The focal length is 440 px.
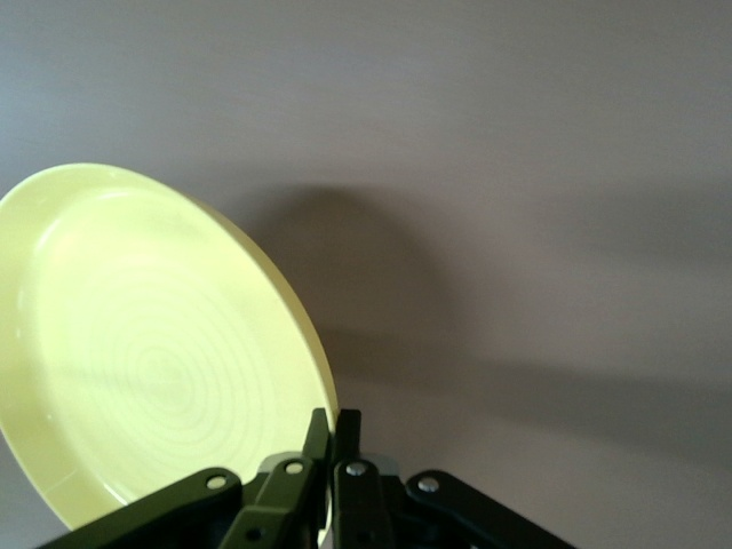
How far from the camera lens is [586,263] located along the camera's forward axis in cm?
18.0

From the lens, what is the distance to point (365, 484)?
0.110 metres

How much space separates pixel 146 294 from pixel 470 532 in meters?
0.150

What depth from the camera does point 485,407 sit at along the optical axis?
213mm

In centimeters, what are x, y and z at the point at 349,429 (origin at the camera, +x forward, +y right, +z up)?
(14.2, -0.6, -4.9)

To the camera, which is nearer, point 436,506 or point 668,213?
point 436,506

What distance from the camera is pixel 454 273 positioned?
0.202m

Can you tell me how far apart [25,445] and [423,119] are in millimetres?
237

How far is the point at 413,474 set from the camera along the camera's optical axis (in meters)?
0.241

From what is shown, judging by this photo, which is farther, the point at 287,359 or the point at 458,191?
the point at 458,191

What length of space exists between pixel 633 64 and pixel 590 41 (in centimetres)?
1.7

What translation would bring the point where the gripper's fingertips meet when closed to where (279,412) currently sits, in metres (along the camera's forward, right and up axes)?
(0.008, -0.024, 0.007)

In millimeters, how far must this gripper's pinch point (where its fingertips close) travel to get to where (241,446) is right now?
49

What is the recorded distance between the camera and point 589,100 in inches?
6.48

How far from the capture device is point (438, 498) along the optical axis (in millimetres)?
103

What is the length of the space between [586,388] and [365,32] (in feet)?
0.596

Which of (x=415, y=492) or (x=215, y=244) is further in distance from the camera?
(x=215, y=244)

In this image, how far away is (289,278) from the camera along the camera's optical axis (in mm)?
238

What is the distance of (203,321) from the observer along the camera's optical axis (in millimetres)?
175

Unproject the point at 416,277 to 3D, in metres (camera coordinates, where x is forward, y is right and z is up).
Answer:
(0.209, 0.023, -0.001)

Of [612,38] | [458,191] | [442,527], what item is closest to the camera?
[442,527]

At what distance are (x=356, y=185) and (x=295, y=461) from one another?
5.11 inches

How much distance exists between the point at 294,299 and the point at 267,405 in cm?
5.2

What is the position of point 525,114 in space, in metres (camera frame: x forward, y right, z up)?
(0.174, 0.062, 0.064)

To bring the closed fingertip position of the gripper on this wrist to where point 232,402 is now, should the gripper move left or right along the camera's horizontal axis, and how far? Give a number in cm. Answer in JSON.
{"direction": "left", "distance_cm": 4.5}

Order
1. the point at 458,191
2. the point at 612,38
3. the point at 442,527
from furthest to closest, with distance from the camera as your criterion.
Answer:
the point at 458,191
the point at 612,38
the point at 442,527

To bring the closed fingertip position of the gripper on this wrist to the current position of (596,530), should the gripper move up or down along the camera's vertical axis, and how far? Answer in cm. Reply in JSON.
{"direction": "down", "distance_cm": 6.2}
